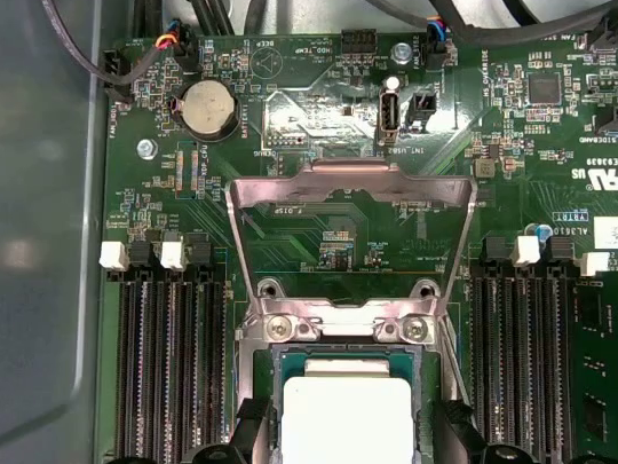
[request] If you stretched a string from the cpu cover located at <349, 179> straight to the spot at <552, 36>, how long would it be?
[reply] approximately 8.9 cm
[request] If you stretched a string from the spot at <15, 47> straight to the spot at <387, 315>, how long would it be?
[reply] approximately 13.8 cm
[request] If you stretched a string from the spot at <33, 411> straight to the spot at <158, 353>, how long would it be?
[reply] approximately 4.0 cm
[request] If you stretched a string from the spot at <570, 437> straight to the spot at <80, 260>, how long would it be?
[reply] approximately 17.8 cm
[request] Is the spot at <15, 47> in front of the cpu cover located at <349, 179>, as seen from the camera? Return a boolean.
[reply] true
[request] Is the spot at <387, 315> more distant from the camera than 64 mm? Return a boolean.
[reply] true
